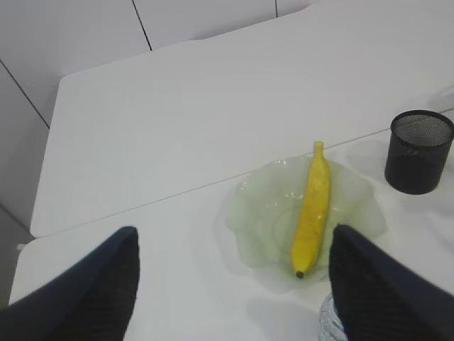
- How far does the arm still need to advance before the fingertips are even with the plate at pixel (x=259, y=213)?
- 39 centimeters along the approach axis.
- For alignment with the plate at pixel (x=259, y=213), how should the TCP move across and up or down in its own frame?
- You'd move 5 centimeters to the right and 21 centimeters down.
